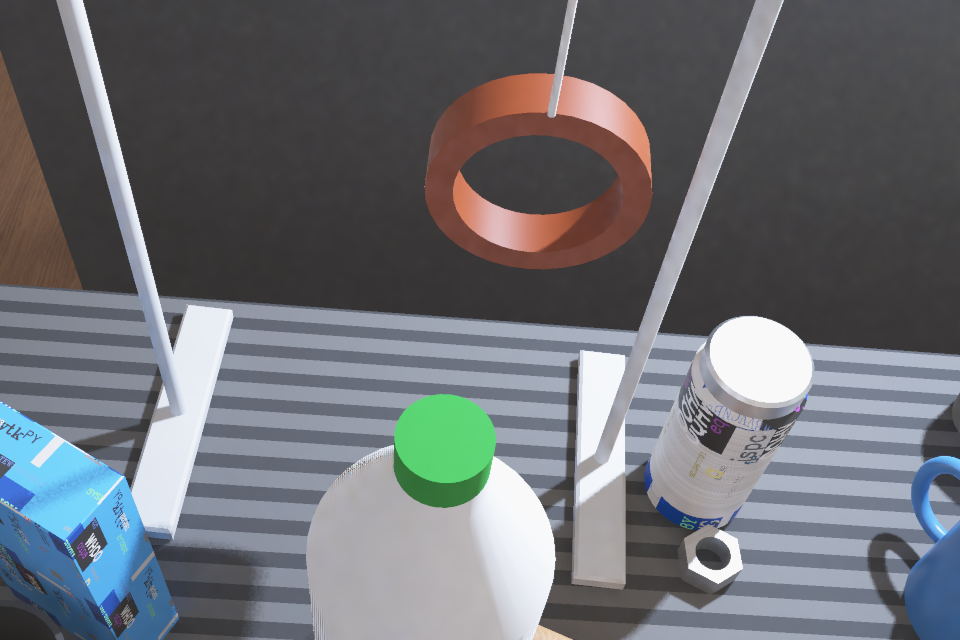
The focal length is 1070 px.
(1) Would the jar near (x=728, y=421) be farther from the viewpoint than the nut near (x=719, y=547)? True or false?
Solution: false
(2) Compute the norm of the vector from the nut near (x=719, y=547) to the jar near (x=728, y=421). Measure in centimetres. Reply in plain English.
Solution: Looks like 12.0 centimetres.
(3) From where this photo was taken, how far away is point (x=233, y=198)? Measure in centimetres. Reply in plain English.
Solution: I'd estimate 98.0 centimetres.
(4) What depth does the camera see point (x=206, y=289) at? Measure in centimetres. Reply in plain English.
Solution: Somewhere near 109.2 centimetres.
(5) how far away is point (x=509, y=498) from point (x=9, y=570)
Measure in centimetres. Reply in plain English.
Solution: 32.1 centimetres or so.
